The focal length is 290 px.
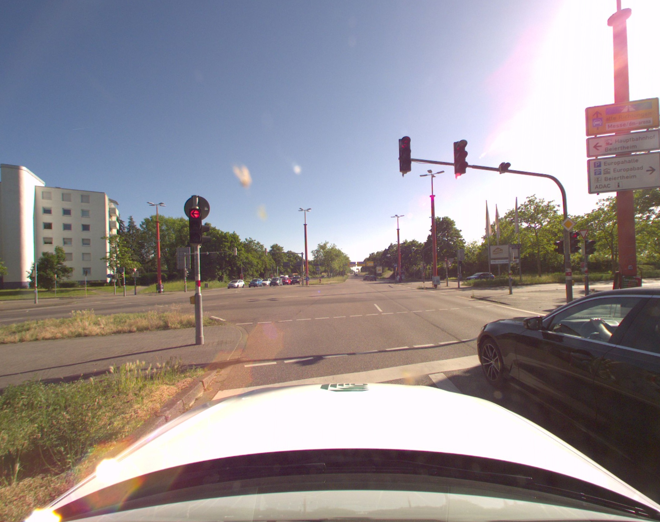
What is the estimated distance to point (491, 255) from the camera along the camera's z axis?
33.8m

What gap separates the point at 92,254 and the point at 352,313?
65.8 meters

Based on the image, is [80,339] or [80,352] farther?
[80,339]

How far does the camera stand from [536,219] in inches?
1352

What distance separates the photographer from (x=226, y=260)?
231ft

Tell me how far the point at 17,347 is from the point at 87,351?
2.36 meters

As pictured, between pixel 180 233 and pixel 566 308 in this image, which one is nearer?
pixel 566 308

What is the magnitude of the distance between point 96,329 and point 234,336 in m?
4.75

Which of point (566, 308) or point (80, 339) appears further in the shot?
point (80, 339)

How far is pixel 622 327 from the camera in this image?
6.85ft

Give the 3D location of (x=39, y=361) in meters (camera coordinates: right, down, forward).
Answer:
(-5.85, 2.00, 5.95)

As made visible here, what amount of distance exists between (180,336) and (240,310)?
5794mm

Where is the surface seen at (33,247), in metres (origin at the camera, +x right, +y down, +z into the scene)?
(-52.41, -2.13, 53.30)

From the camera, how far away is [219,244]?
217 ft

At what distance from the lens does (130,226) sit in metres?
82.6

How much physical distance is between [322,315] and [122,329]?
21.4ft

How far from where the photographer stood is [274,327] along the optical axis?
9.02 meters

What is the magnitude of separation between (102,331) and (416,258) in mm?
70273

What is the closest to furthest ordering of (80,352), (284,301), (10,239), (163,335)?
1. (80,352)
2. (163,335)
3. (284,301)
4. (10,239)

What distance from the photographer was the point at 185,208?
23.4ft

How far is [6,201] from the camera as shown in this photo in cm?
4978

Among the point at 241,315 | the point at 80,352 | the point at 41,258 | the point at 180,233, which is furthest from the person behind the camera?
the point at 180,233

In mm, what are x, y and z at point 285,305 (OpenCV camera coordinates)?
(-2342, 2377, 15374)
